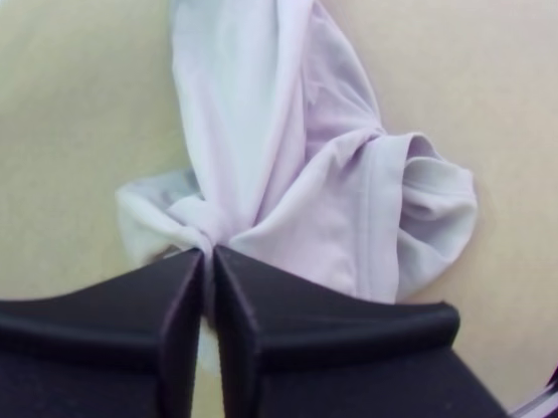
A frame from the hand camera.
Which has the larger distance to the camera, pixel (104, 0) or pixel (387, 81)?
Pixel (104, 0).

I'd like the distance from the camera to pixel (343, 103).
25.9 cm.

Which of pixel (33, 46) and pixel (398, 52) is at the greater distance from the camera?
Pixel (33, 46).

